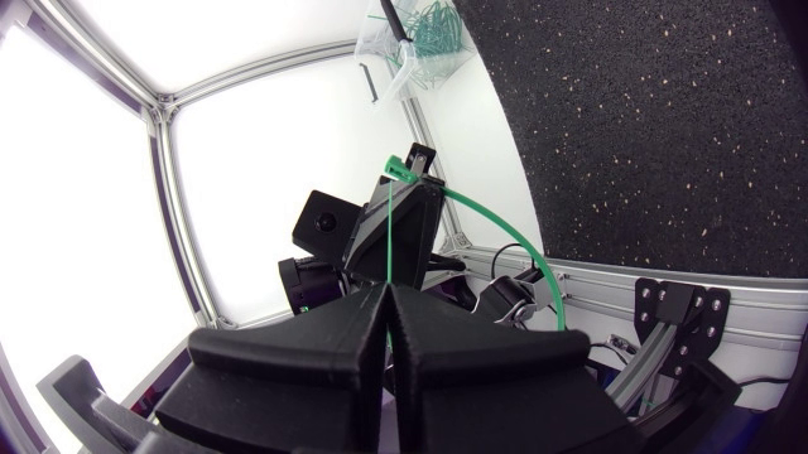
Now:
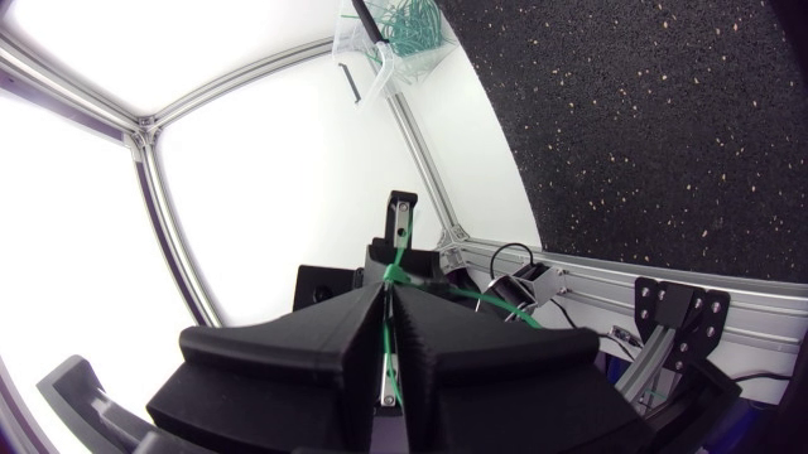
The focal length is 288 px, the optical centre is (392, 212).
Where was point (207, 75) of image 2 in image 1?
[231, 61]
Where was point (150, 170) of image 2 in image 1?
[164, 148]
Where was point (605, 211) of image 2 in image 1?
[607, 213]
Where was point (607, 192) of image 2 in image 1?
[610, 194]
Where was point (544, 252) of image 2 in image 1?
[546, 258]
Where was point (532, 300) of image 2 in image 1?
[531, 300]
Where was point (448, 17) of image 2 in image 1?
[469, 25]
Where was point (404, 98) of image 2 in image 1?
[418, 103]
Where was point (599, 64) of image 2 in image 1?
[605, 71]
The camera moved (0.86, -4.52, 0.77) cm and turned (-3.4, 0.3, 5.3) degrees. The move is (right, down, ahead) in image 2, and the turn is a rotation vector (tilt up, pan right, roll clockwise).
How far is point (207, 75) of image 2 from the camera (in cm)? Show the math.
Match in image 1: (231, 61)
Lens distortion: too large to triangulate
Estimated depth ≈ 60.4 cm
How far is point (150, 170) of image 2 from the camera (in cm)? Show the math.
Match in image 1: (164, 148)
Lens distortion: too large to triangulate
Estimated depth ≈ 60.3 cm
